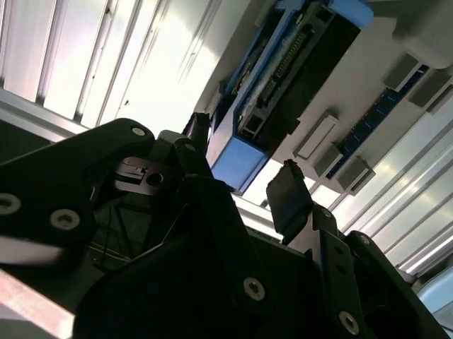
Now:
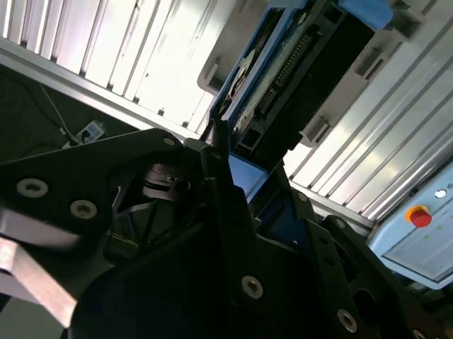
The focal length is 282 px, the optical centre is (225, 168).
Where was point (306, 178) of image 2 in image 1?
hidden
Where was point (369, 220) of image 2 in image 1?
[409, 274]
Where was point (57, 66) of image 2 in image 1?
[5, 92]
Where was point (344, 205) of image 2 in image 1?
hidden
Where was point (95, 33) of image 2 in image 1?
[53, 48]
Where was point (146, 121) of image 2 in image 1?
hidden
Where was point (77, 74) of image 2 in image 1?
[33, 102]
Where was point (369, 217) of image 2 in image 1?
[408, 270]
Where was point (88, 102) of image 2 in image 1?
[49, 137]
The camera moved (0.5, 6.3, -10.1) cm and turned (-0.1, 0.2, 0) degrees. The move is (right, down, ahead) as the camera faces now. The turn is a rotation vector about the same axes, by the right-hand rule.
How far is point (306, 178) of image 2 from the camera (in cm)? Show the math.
Same point in image 1: hidden, so can't triangulate
Depth by eye ≈ 48.1 cm
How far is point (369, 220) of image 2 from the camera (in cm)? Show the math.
Same point in image 1: (409, 274)
Lens distortion: small
Without the rotation = (409, 274) rotated by (0.1, -0.2, 0) degrees = (407, 273)
Parallax in y = 273 - 220 = 53 px
Pixels from centre = 273 - 168 = 105 px
Depth = (focal length · move down - pixels from centre · move ahead) / parallax = (282 · 6.3 - 105 · (-10.1)) / 53 = (1776.6 - (-1060.5)) / 53 = 2837.1 / 53 = 53.5 cm
